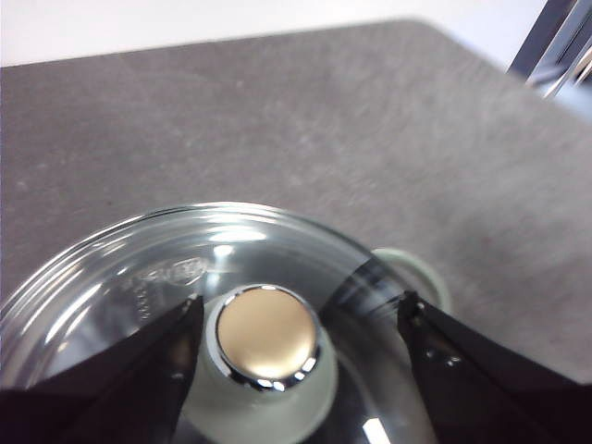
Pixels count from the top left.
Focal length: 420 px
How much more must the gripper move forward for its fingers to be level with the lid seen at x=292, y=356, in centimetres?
1.9 centimetres
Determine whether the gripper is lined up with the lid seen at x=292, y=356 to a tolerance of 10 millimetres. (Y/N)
N
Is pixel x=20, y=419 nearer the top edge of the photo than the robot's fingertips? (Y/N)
N
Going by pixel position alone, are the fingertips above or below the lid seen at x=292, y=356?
above
